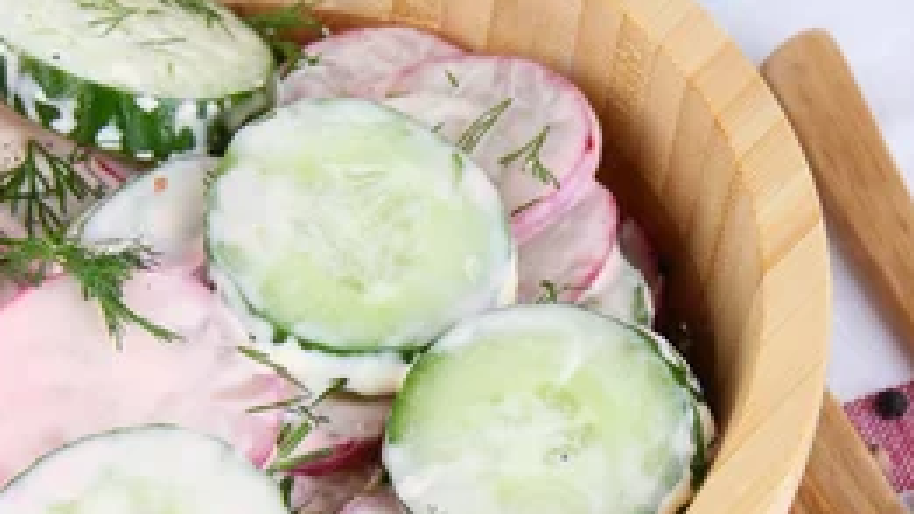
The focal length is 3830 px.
In this image, is the cucumber slice at column 548, row 442 over 30 cm away from the camera? Yes or no? -> Yes.
is pixel column 362, row 152 behind pixel column 884, row 291 depth-wise
Yes or no? -> No.
how much farther is pixel column 824, row 92 compared to pixel column 124, row 445
Measure in cm. A rough figure will do. -> 11 cm.
Calculate the distance from pixel column 884, row 291 to the cucumber slice at column 548, row 442. Measure in cm. A rough figure will do. -> 11 cm.
What's the length of the vector from pixel column 824, row 92 to pixel column 124, row 445? Measure in cm. A rough figure will do. -> 15 cm.
